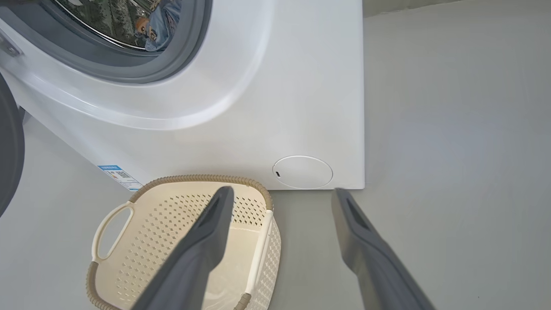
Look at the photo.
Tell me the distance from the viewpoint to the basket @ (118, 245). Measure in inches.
16.1 in
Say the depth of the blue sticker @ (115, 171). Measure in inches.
22.0 in
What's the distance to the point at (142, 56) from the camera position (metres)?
0.368 m
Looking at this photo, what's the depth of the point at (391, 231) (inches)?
15.8 in
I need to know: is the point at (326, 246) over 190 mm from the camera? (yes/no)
yes
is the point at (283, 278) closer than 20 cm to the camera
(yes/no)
no
